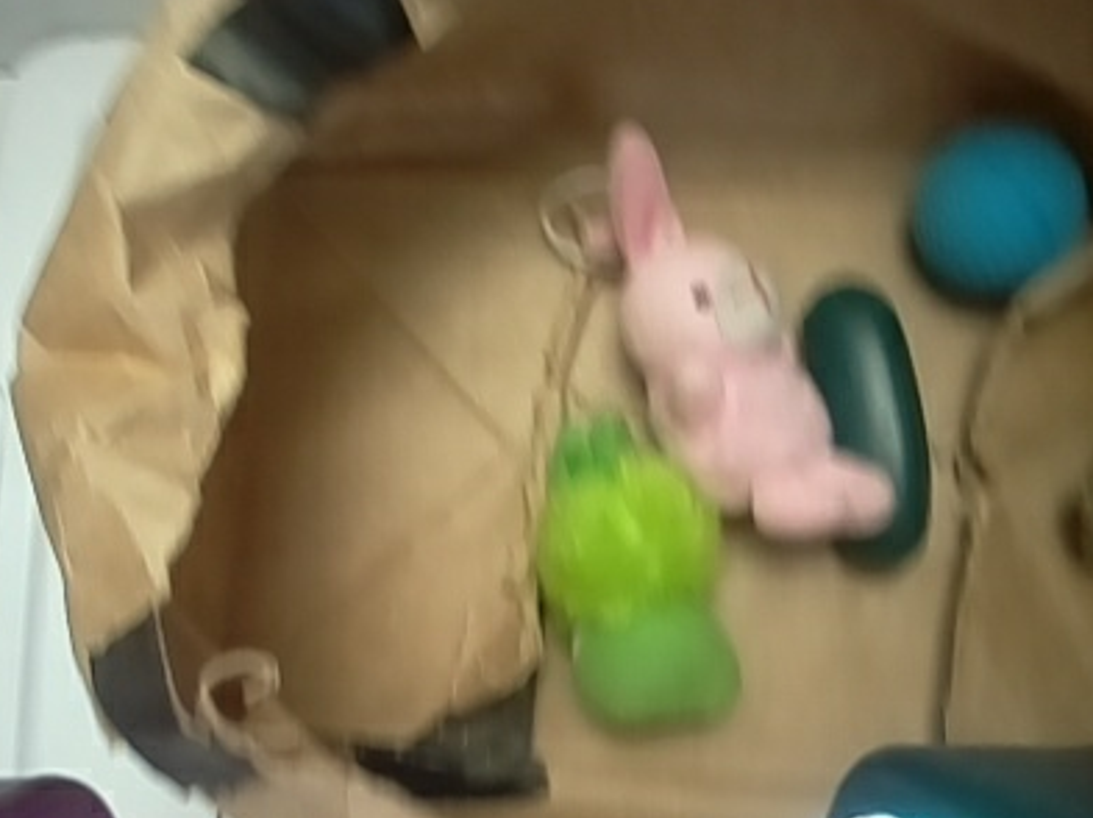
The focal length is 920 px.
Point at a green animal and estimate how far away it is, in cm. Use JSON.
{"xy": [635, 594], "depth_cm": 20.3}
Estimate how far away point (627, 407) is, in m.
0.237
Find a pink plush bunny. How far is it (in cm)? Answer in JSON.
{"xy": [730, 365], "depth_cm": 20.2}
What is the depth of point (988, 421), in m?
0.226
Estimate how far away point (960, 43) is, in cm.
20.1
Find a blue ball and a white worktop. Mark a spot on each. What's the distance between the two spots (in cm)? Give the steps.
Blue ball: at (994, 212), depth ≈ 20.8 cm
White worktop: at (20, 171), depth ≈ 26.5 cm
Gap in the image plane ≈ 25.6 cm
Depth gap = 26.5 - 20.8 = 5.7 cm
Distance = √(gap in the image plane² + depth gap²) = √(25.6² + 5.7²) = 26.2 cm
